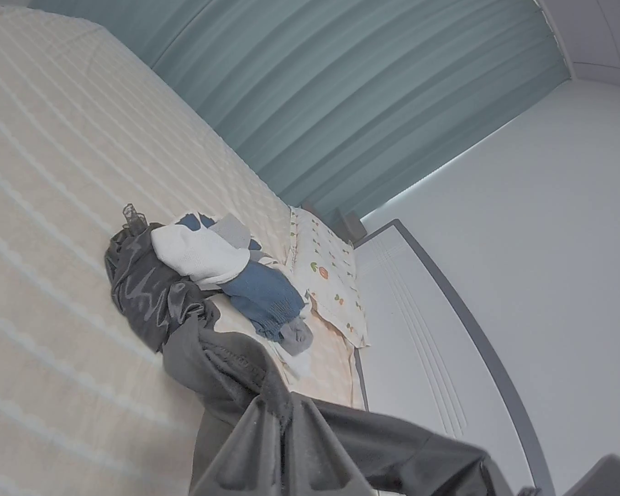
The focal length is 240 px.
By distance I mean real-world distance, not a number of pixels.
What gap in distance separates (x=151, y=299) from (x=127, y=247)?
9.2cm

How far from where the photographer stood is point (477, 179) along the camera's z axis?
1.19 m

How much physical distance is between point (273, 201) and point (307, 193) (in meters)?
0.56

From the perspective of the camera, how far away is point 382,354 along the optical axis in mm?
788

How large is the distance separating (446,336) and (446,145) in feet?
4.43

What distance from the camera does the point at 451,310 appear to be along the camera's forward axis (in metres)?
0.75

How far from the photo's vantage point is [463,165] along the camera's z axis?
1.37 meters

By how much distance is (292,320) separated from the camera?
514 mm

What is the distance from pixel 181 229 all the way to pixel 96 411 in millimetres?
310

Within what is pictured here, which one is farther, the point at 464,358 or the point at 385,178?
the point at 385,178

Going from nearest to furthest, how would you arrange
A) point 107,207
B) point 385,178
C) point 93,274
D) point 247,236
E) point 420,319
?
point 93,274, point 107,207, point 247,236, point 420,319, point 385,178

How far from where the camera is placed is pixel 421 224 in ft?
4.07

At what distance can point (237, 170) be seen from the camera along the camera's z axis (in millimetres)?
1003

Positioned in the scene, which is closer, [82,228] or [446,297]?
[82,228]

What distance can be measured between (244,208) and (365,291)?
65.7 cm

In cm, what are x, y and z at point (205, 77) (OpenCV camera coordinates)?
(-59.8, -106.0, 120.2)

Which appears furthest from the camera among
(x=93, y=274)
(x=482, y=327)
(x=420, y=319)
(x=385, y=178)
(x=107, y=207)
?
(x=385, y=178)

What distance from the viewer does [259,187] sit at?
109.7 centimetres

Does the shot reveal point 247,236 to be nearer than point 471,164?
Yes

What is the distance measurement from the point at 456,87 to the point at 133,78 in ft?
5.82

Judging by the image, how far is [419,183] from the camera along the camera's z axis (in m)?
1.56

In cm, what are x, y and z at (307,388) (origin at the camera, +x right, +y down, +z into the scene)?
(0.1, 34.7, 52.5)

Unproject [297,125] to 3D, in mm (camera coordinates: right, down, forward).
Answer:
(-61, -758, 1399)
